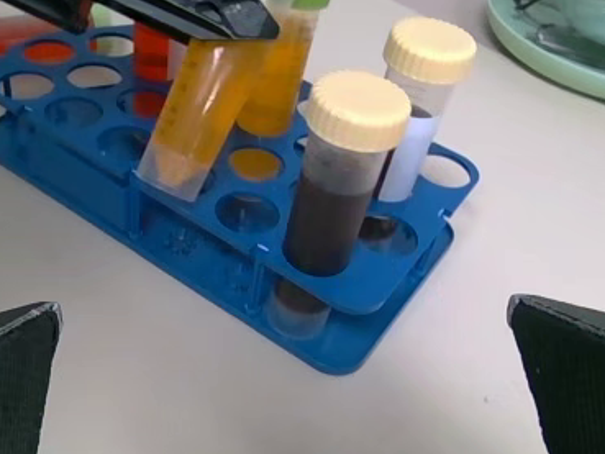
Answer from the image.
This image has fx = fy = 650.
Point (236, 271) — depth? Answer in a sentence. -> Judging by eye, point (236, 271) is 30.4 centimeters from the camera.
Can you estimate how far point (236, 271) is from point (48, 9)? Answer in a sentence. -> The Euclidean distance from point (48, 9) to point (236, 271) measures 13.8 centimeters.
In terms of depth, which comes first from the camera: point (271, 389) or point (325, 176)? Answer in a sentence. -> Of point (325, 176) and point (271, 389), the one nearer the lens is point (325, 176).
What depth does the camera see point (425, 36) at? Answer in a sentence. -> Along the camera's viewing axis, point (425, 36) is 26.5 centimeters out.
How far is point (291, 261) from me, looking through this camera? Answer in a sentence. -> The range from the camera to point (291, 261) is 25.9 centimeters.
Which is the far one, point (264, 351) or point (48, 9)? Answer in a sentence. -> Out of point (264, 351) and point (48, 9), the one further from the camera is point (264, 351).
how far apart point (325, 176) and point (425, 36)
Answer in a sentence. -> As the crow flies, point (325, 176) to point (425, 36) is 7.8 centimeters.
